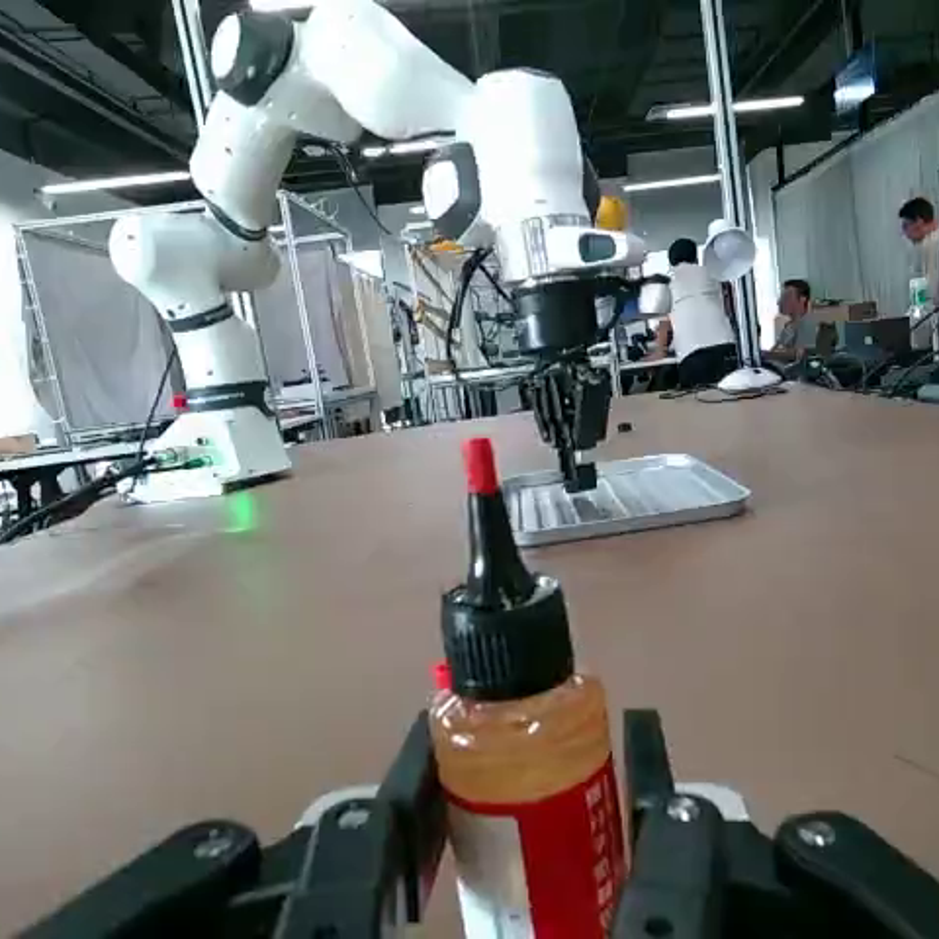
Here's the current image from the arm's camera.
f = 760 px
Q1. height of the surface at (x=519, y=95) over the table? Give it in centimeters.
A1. roughly 34.2 cm

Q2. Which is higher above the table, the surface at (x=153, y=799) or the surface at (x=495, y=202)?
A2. the surface at (x=495, y=202)

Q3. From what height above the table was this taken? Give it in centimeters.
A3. roughly 14.4 cm

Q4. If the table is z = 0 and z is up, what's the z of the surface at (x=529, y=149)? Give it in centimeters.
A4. roughly 29.7 cm

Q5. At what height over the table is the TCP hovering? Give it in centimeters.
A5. roughly 6.5 cm

